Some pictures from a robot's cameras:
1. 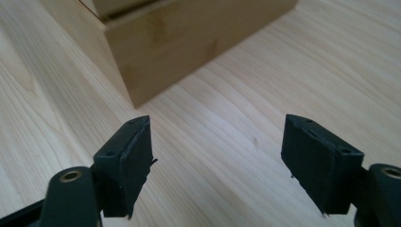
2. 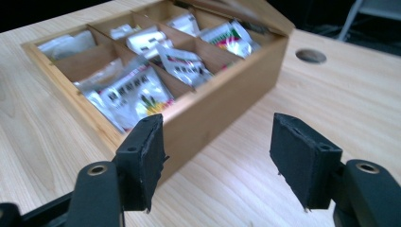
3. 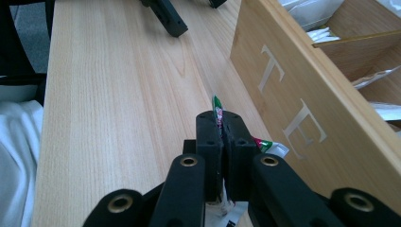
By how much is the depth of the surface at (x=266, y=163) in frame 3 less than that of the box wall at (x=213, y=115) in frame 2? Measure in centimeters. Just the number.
13.4
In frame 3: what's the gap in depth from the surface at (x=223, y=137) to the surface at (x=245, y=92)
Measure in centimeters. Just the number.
10.4
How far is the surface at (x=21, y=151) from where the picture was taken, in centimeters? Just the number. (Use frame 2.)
22.6
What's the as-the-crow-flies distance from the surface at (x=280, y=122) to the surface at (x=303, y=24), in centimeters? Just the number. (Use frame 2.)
174.4
